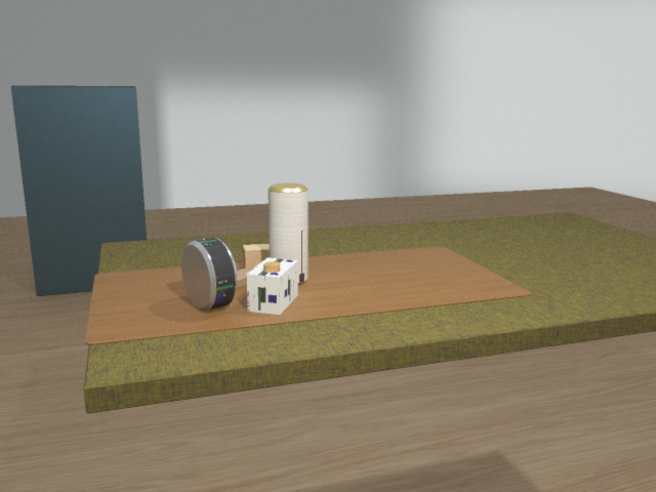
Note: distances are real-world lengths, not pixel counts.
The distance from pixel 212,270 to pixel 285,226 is 14 cm.
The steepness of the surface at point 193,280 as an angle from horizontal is 90°.
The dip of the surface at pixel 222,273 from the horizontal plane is 74°.
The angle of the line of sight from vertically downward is 75°.
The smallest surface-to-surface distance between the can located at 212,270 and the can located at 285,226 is 9 cm.
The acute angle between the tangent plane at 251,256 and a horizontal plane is 90°.
